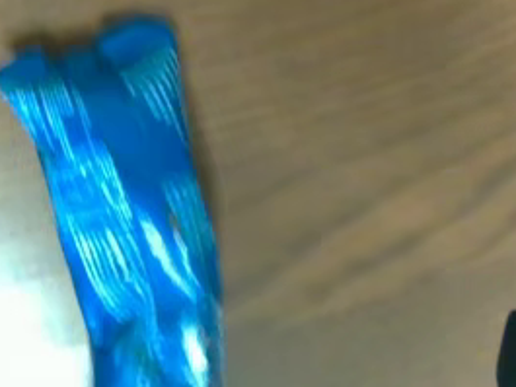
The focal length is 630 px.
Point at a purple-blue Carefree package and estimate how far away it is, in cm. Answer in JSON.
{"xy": [94, 96], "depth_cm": 20.0}
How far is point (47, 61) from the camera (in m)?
0.21
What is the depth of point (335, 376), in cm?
26.6
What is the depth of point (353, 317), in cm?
26.2
